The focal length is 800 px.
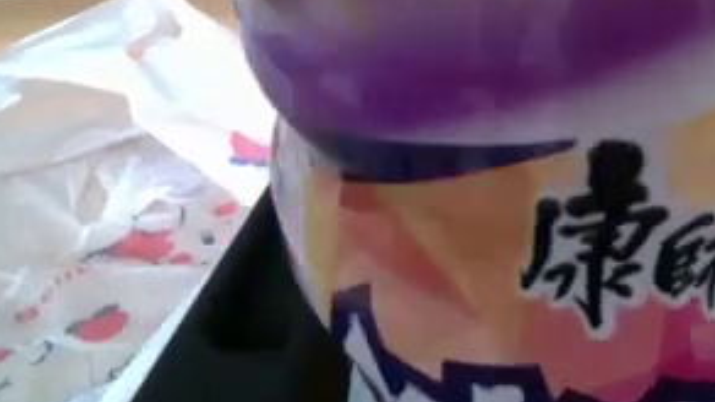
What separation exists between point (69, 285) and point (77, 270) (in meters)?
0.01

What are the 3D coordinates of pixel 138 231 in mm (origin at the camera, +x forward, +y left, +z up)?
(571, 142, -19)

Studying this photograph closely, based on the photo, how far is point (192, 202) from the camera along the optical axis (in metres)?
0.58

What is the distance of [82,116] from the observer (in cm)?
54.0

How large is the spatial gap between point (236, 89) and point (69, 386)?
17.2 centimetres

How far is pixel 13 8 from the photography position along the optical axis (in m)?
0.69

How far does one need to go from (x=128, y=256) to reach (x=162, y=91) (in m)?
0.14

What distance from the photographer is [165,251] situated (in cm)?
54.5

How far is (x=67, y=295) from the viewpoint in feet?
1.71

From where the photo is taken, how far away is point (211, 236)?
0.54m

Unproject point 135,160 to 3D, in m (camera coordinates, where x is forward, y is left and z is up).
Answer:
(0.590, 0.150, 0.029)

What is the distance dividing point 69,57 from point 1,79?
0.188 ft

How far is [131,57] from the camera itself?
0.46m

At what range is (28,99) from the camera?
51.8 centimetres

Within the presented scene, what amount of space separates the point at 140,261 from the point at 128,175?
8.4 cm

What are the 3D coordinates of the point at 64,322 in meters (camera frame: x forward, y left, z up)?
(0.498, 0.162, -0.067)

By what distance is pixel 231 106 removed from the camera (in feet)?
1.49
